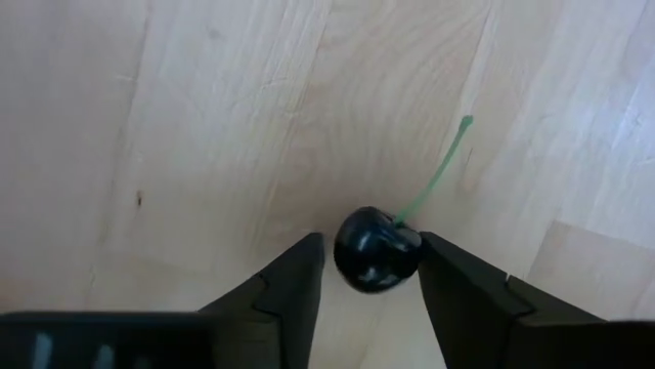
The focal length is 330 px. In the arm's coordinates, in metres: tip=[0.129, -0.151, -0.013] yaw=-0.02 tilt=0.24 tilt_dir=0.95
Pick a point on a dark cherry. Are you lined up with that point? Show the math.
Dark cherry: pixel (376, 245)
Going straight down, the gripper lands at: (361, 245)
Gap right in the image ~ 0.004 m
Gap up in the image ~ 0.001 m
Image right, in the arm's axes = (cos(yaw), sin(yaw)) = (cos(-0.02), sin(-0.02)) = (1.000, -0.020)
Image up, in the arm's axes = (-sin(yaw), cos(yaw)) = (0.020, 1.000)
Move = gap right * image right + gap up * image up = 0.004 * (1.000, -0.020) + 0.001 * (0.020, 1.000) = (0.004, 0.001) m
Goal = tip + move = (0.129, -0.151) + (0.004, 0.001) = (0.133, -0.150) m
Distance to move = sqrt(0.004**2 + 0.001**2) = 0.004 m
Lined up (within 0.02 m)? 0.004 < 0.02, so yes
